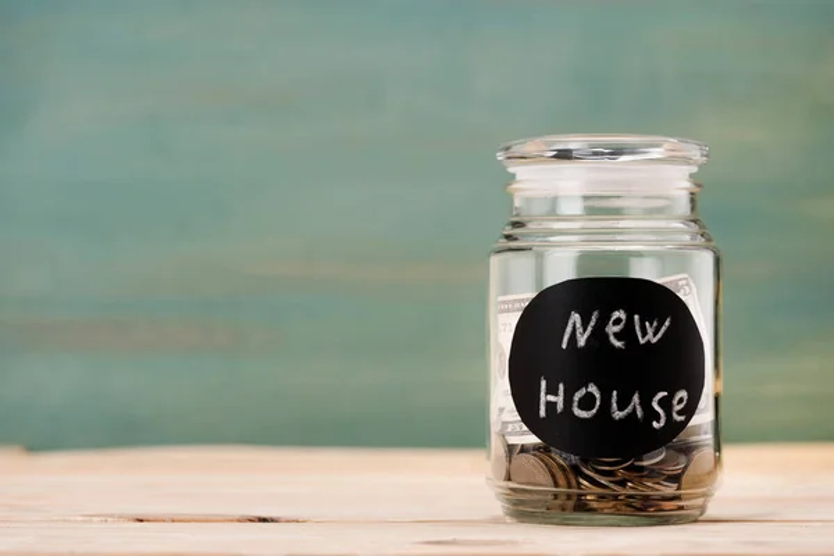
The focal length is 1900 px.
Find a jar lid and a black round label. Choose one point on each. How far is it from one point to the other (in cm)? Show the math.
Jar lid: pixel (602, 149), depth: about 83.6 cm
Black round label: pixel (606, 366), depth: about 81.4 cm
Difference in the image plane: about 9.4 cm
Depth difference = 83.6 - 81.4 = 2.2 cm
Total distance = sqrt(difference in the image plane^2 + depth difference^2) = sqrt(9.4^2 + 2.2^2) = 9.7 cm
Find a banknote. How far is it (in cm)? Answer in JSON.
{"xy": [503, 344], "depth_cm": 84.2}
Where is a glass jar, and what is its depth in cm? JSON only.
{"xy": [603, 335], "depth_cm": 81.4}
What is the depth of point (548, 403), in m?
0.819
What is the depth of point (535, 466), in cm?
82.2
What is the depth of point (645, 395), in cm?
81.5
